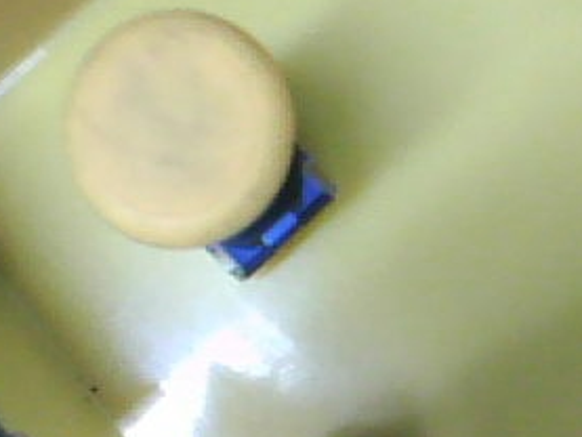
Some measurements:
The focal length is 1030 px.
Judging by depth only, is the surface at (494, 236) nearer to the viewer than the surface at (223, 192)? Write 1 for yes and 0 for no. 0
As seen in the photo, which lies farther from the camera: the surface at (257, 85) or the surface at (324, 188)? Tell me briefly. The surface at (324, 188), it's more distant.
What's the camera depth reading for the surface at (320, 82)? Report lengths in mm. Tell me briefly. Its depth is about 244 mm.
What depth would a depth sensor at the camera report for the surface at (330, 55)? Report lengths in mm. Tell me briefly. The depth is 244 mm.
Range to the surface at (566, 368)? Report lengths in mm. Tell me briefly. Looks like 234 mm.
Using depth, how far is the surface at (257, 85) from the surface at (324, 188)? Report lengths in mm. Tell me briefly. About 57 mm, straight-line.
